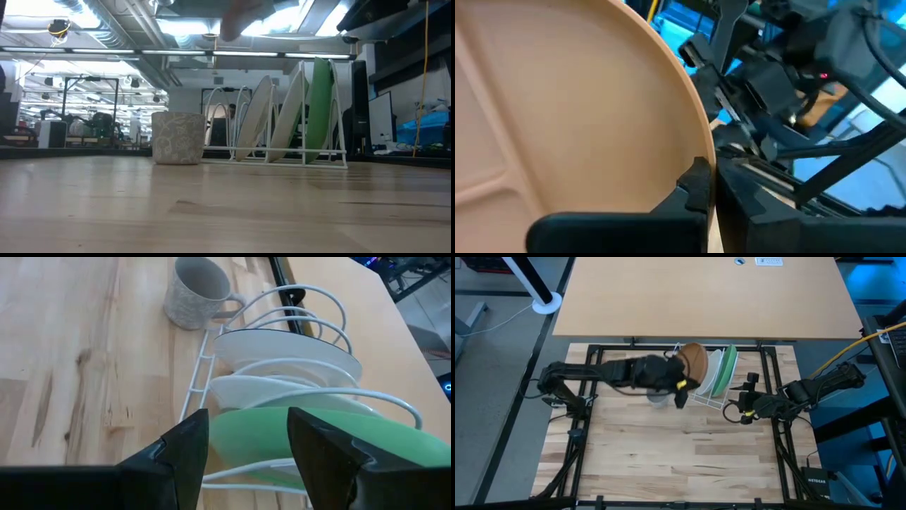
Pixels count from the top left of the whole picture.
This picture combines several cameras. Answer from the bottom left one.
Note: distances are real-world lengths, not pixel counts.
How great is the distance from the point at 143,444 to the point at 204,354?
0.19 metres

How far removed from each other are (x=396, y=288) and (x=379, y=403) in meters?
3.42

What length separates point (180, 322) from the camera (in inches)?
16.16

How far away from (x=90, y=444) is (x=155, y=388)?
115 mm

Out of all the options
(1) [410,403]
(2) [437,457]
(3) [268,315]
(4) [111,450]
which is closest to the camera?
(2) [437,457]

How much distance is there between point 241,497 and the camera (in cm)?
34.1

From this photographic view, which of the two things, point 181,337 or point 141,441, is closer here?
point 141,441

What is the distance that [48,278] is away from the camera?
0.35m

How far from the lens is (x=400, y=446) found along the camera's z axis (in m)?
0.16

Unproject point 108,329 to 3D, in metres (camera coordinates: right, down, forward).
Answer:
(-0.182, -0.086, 0.358)

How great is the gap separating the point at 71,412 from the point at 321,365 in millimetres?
309

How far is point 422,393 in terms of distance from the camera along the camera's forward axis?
0.83 metres

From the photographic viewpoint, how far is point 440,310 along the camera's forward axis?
148.13 inches

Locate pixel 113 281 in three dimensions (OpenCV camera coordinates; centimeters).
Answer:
(-19.6, -18.2, 40.2)

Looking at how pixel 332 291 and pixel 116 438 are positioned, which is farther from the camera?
pixel 332 291

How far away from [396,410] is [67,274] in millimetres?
871

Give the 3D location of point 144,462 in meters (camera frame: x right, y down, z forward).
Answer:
(-0.021, 0.021, 0.060)

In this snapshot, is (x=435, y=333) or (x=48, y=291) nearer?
(x=48, y=291)

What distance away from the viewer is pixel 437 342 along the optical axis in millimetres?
3570

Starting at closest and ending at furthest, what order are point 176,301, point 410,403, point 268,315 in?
1. point 176,301
2. point 268,315
3. point 410,403

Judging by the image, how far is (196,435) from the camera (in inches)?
3.16

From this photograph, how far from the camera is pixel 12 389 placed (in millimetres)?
268

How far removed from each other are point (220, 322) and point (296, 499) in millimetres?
365
